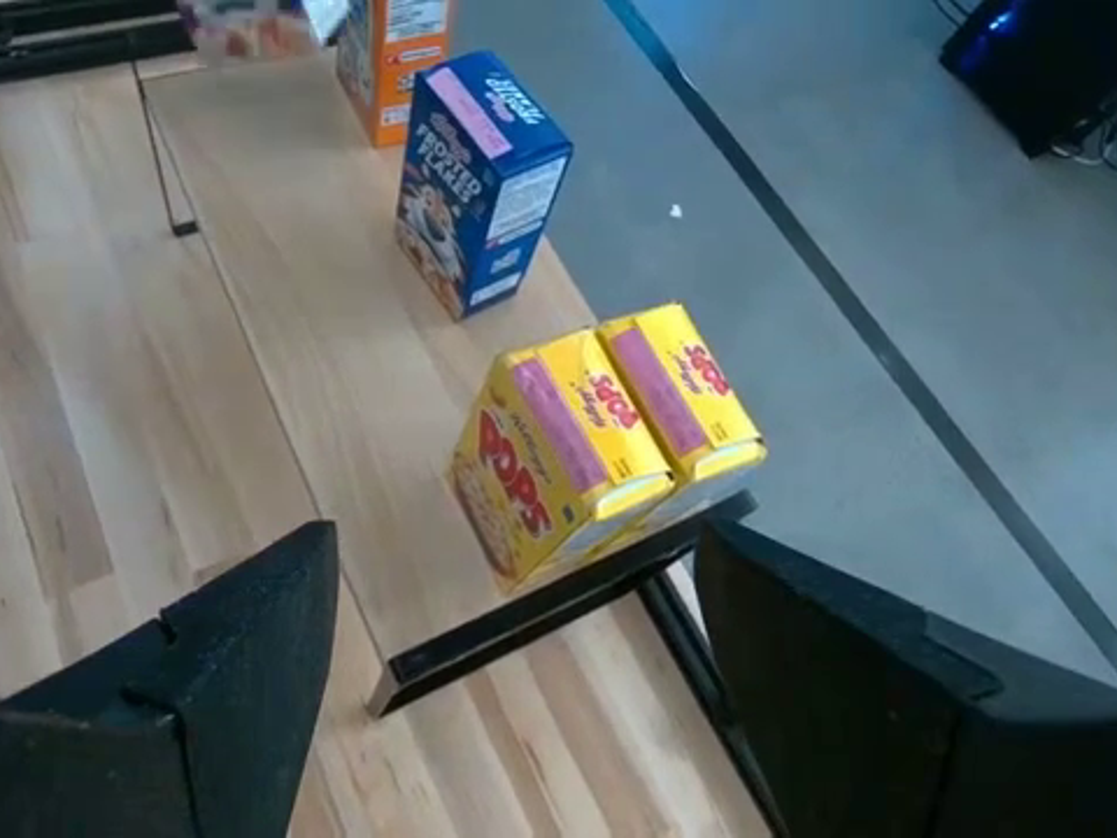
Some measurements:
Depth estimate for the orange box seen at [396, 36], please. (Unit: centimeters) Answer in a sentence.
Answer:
In this image, the depth of the orange box seen at [396, 36] is roughly 41.5 centimeters.
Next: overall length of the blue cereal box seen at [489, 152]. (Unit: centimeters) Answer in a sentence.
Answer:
At full length, the blue cereal box seen at [489, 152] measures close to 13.2 centimeters.
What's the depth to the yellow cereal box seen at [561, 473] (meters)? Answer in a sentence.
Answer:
From the viewpoint of this photo, the yellow cereal box seen at [561, 473] is 0.280 meters away.
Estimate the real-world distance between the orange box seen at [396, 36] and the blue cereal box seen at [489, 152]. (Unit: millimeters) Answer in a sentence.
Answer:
As the crow flies, the orange box seen at [396, 36] to the blue cereal box seen at [489, 152] is 130 millimeters.
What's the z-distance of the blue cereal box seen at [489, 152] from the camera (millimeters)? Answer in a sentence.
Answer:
The blue cereal box seen at [489, 152] appears at a camera distance of 336 millimeters.
